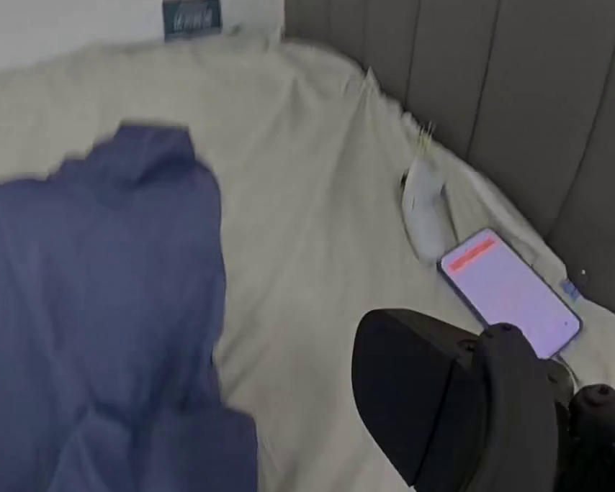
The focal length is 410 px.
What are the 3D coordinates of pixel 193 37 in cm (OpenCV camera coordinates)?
(-30.8, -58.9, 102.3)

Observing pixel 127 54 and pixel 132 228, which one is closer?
pixel 132 228

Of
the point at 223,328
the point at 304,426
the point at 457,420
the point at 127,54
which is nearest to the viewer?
the point at 457,420

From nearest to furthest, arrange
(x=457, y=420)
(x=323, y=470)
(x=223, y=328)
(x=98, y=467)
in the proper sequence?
(x=457, y=420)
(x=98, y=467)
(x=323, y=470)
(x=223, y=328)

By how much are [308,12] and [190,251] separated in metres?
0.74

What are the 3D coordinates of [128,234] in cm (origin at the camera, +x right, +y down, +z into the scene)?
(-19.7, -0.8, 42.9)

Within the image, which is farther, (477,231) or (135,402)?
(477,231)

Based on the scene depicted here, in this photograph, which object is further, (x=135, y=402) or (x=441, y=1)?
(x=441, y=1)

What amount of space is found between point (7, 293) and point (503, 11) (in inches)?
24.92

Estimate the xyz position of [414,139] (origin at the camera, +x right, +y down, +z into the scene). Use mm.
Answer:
(159, -143, 579)

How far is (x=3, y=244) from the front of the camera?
384mm

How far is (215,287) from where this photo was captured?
398mm

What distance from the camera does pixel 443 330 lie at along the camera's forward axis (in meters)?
0.09

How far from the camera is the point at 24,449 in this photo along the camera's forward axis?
0.839ft

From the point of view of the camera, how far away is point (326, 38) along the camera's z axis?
833mm

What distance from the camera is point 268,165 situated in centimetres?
54.3

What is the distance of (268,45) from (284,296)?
0.70m

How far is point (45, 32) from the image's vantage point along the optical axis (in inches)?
34.36

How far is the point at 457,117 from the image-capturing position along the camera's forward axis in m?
0.54

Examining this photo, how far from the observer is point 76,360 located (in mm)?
321

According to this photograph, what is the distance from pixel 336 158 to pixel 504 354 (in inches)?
19.82

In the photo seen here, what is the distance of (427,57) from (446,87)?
0.06 metres

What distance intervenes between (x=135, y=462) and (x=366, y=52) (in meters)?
0.71
